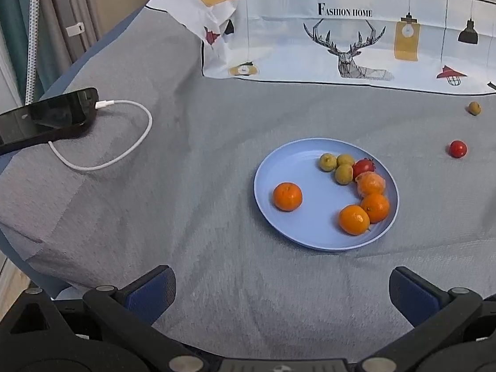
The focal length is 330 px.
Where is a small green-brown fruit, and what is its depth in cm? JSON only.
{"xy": [475, 108], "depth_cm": 58.3}
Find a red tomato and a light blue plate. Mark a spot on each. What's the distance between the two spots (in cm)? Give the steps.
Red tomato: at (363, 166), depth ≈ 45.9 cm
Light blue plate: at (289, 177), depth ≈ 46.5 cm
Difference in the image plane ≈ 10.6 cm
Depth difference = 46.5 − 45.9 = 0.6 cm
Total distance = √(difference in the image plane² + depth difference²) = √(10.6² + 0.6²) = 10.6 cm
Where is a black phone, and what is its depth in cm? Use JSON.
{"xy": [40, 122], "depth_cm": 28.7}
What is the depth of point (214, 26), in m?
0.622
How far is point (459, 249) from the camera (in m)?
0.387
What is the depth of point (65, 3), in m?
0.610
